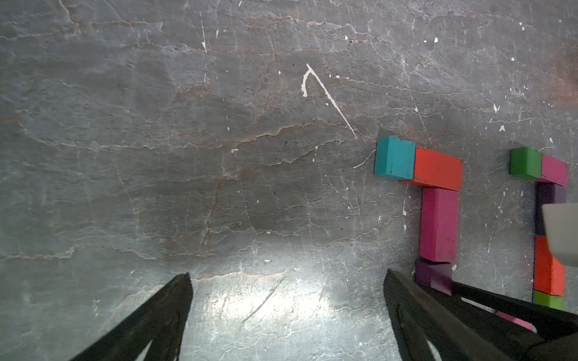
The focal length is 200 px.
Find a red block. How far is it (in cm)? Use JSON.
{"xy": [436, 167], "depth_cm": 18.0}
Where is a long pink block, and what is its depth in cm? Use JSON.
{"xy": [438, 229], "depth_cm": 17.9}
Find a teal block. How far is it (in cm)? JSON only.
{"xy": [396, 151], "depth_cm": 16.7}
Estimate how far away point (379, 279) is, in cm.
17.4
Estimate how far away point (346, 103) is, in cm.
17.1
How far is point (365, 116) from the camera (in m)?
0.176
